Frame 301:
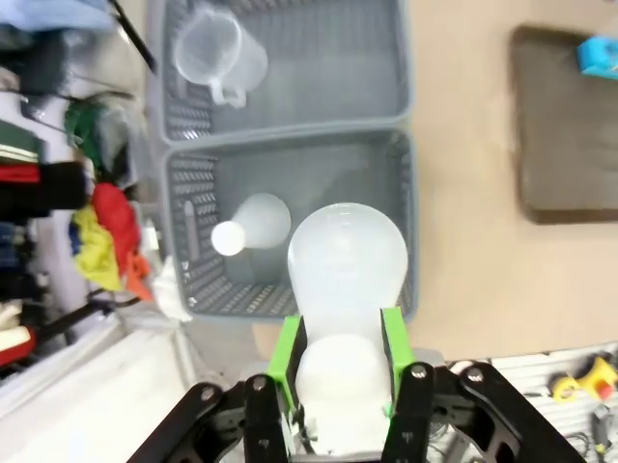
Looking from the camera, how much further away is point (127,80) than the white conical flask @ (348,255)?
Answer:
about 133.1 centimeters
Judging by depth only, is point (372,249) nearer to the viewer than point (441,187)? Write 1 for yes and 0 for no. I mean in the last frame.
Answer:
1
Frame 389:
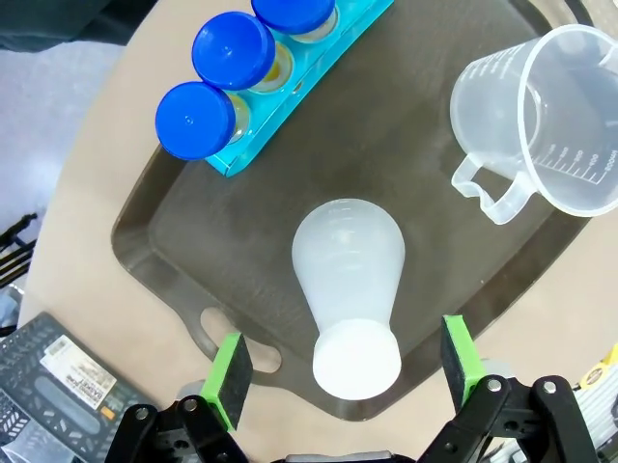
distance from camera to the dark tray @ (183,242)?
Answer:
about 28.1 centimeters
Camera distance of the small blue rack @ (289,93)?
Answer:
about 18.3 centimeters
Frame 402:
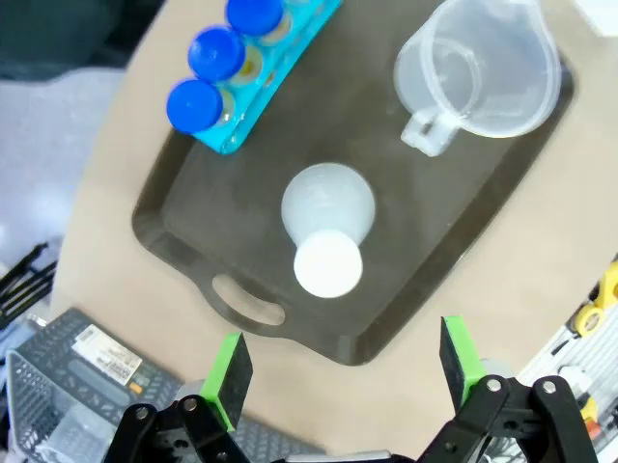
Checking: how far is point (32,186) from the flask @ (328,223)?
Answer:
about 169.5 centimeters
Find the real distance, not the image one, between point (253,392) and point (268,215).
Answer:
about 23.9 centimeters
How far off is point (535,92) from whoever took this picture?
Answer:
about 18.7 centimeters
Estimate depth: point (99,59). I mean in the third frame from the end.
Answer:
about 152.7 centimeters
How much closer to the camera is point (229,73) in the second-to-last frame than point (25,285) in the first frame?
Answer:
159.5 centimeters
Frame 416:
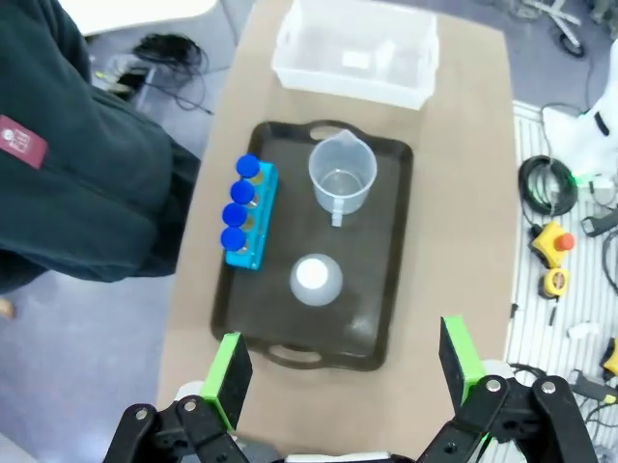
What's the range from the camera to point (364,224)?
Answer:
about 58.5 centimeters
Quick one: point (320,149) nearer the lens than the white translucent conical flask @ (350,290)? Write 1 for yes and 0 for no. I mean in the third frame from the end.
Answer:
0
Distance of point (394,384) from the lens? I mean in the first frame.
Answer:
about 11.0 centimeters
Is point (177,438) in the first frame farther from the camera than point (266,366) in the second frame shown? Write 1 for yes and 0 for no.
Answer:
0
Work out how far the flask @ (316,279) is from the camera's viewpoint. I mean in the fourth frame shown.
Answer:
about 43.3 centimeters
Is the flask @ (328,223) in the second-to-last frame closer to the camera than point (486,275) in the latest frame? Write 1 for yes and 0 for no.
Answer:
1
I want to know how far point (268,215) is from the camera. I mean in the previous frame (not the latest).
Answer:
about 33.2 centimeters
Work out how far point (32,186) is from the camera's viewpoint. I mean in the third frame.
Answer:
about 126.3 centimeters
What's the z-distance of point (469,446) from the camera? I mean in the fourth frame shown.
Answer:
about 7.1 centimeters
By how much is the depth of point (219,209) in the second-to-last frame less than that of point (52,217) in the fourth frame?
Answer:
8.1 centimeters
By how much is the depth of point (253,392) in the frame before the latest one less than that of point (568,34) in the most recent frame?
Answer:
95.8 centimeters
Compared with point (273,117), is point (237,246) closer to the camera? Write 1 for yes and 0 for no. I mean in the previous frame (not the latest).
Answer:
0
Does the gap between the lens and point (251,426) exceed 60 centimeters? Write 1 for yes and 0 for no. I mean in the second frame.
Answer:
0
